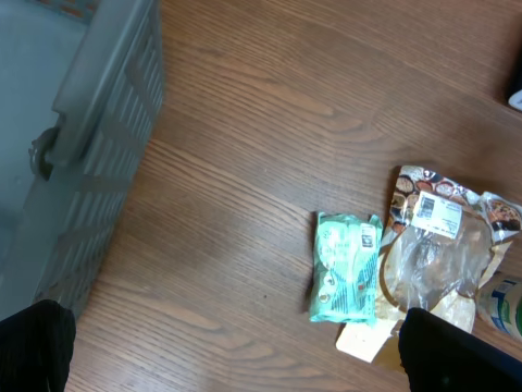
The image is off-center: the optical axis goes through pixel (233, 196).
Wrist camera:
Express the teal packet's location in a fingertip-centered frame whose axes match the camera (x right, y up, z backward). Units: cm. (12.8, -0.9, -29.4)
